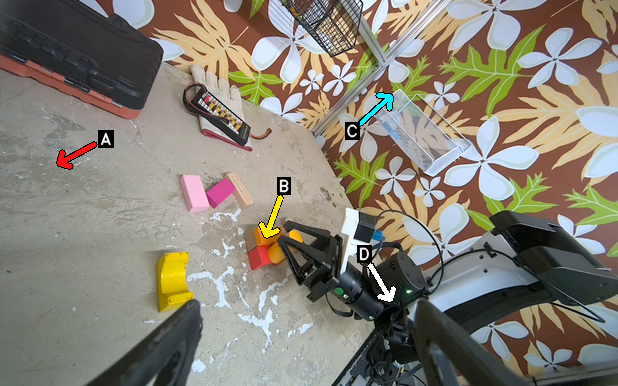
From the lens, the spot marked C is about 30.7 inches away.
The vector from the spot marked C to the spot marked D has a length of 26.6 inches.
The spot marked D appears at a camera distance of 13.0 inches.
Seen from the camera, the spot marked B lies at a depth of 14.8 inches.
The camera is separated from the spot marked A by 10.3 inches.
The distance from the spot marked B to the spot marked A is 11.0 inches.
